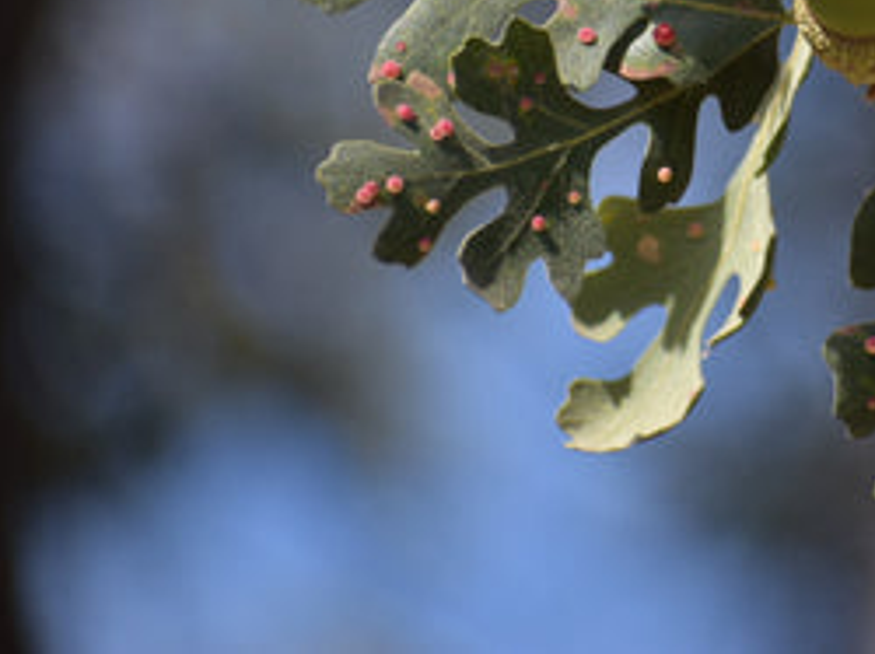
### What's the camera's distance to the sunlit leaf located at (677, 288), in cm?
31.9 centimetres

